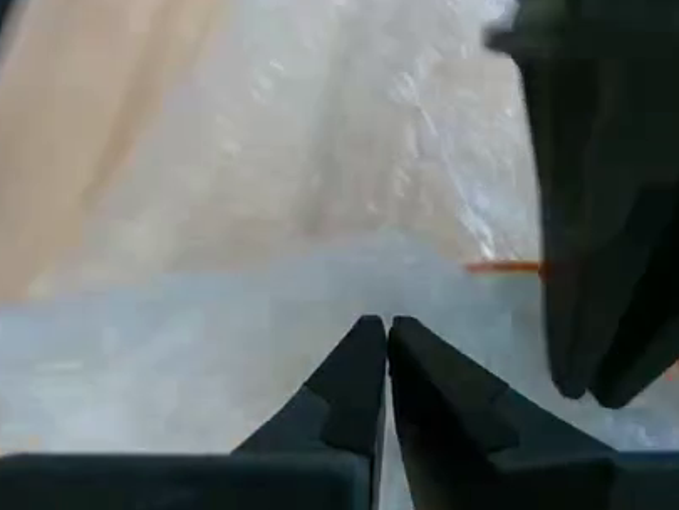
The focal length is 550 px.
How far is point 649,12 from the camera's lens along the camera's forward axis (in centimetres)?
6.9

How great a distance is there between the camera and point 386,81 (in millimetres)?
191

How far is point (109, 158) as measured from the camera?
18.5 cm

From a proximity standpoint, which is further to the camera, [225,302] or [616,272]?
[225,302]

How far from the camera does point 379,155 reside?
18.5cm

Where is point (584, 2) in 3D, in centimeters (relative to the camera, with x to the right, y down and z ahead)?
(3.3, -3.4, 7.2)

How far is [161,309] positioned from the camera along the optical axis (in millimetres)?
175

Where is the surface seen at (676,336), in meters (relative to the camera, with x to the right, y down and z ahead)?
(0.064, 0.015, 0.101)

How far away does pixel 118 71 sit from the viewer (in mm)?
192

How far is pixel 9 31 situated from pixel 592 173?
0.20 metres

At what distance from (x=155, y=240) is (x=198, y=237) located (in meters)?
0.01

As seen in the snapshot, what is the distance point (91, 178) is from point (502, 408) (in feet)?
0.53

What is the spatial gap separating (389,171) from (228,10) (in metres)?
0.08

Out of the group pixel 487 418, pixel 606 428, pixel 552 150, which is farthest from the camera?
pixel 606 428

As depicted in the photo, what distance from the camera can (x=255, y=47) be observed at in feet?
0.64

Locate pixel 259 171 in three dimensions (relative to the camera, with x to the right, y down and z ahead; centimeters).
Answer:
(-2.7, -2.8, 18.4)

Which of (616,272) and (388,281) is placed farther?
(388,281)

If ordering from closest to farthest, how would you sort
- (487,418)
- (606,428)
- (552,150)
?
(487,418) < (552,150) < (606,428)

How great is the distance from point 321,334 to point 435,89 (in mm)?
93

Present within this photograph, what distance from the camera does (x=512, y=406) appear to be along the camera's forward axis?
68 mm

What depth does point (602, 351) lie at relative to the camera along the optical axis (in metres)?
0.11

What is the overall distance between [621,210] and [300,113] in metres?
0.12

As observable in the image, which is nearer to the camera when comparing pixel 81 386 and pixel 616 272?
pixel 616 272
